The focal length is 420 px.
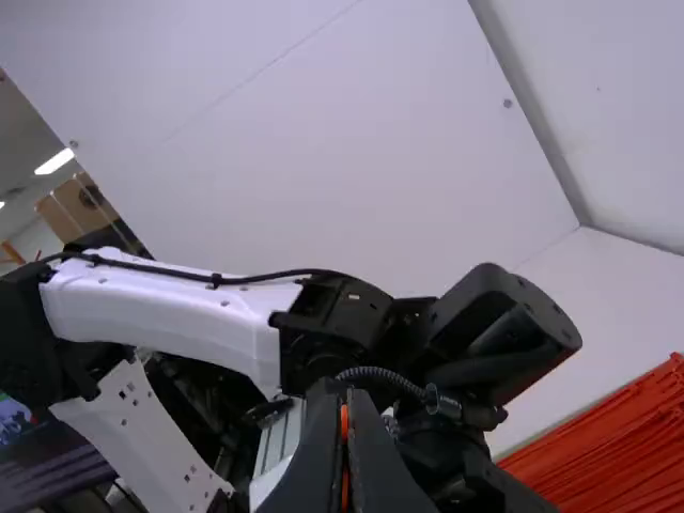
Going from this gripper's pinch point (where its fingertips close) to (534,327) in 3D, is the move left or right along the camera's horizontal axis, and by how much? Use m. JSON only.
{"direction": "right", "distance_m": 0.099}

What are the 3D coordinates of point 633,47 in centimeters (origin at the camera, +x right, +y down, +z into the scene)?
(37.3, -27.6, 53.5)

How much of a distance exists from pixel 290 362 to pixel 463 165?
67.4 centimetres

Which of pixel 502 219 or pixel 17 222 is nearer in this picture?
pixel 502 219

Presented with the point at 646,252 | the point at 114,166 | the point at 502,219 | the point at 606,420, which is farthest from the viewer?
the point at 502,219

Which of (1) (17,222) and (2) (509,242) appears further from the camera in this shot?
(1) (17,222)

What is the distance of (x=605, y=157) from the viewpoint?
2.331ft

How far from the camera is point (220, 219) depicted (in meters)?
0.819

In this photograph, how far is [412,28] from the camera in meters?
0.754

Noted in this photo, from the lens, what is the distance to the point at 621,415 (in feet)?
1.520

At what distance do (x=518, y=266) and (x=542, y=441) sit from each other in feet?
1.481

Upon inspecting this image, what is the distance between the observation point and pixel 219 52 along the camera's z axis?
742 millimetres

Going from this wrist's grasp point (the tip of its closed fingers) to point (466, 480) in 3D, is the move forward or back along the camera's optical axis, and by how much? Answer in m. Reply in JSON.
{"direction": "forward", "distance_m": 0.089}

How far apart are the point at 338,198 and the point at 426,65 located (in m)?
0.295

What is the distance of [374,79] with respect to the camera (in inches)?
30.38

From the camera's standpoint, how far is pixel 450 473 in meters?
0.201

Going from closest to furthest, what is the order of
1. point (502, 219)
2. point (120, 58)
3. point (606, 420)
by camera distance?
point (606, 420) < point (120, 58) < point (502, 219)

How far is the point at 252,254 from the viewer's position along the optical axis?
2.762 ft

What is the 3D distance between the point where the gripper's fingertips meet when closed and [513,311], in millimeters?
155

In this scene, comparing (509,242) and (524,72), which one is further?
(509,242)

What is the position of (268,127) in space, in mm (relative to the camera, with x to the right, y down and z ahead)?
(-139, -249, 780)

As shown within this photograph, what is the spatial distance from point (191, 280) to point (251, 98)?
0.563 meters

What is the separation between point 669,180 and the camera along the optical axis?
1.979 feet

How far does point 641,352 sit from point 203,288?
54.0cm

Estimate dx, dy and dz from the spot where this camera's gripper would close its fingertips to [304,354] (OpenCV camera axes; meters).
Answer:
(-0.025, 0.022, 0.161)

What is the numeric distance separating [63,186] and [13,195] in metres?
0.825

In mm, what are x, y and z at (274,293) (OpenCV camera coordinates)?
(-48, 22, 290)
